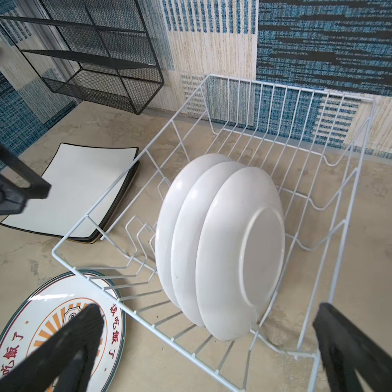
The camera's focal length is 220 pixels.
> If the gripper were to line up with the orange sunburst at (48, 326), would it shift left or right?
Left.
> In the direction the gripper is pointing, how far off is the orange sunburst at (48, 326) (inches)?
6.5 inches.
